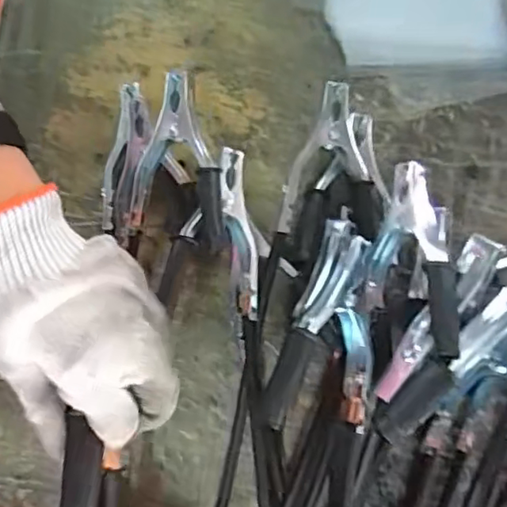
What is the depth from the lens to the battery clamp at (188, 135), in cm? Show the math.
Edge pixels: (166, 73), (140, 227)
Physical size across the view ≈ 12.1 cm
Size in pixels = sqrt((166 - 140)^2 + (227 - 73)^2) = 156 px
Focal length ≈ 570 px
Distance from the camera = focal length * physical size / size in pixels = 570 * 12.1 / 156 = 44.2 cm
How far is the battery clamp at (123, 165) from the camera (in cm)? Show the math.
Edge pixels: (139, 85), (109, 235)
Physical size across the view ≈ 12.9 cm
Size in pixels = sqrt((139 - 109)^2 + (235 - 85)^2) = 153 px
Distance from the camera = focal length * physical size / size in pixels = 570 * 12.9 / 153 = 48.1 cm
